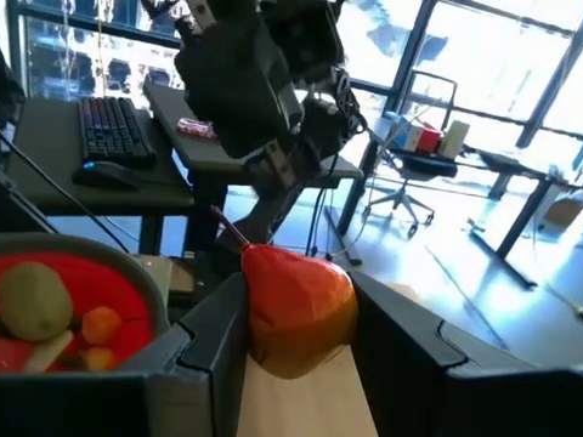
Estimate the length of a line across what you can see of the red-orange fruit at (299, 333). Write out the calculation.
Actual span ≈ 2.8 cm
Opposite edges: (299, 254), (299, 376)
Apparent span = 376 - 254 = 122 px
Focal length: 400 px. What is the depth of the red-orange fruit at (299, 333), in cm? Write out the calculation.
Depth = focal length · actual span / apparent span = 400 · 2.8 / 122 = 9.2 cm
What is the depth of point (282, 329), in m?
0.086
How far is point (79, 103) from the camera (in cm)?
113.6
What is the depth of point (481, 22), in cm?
339.1
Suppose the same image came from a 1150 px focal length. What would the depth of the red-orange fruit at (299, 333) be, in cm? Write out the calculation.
Depth = focal length · actual span / apparent span = 1150 · 2.8 / 122 = 26.4 cm
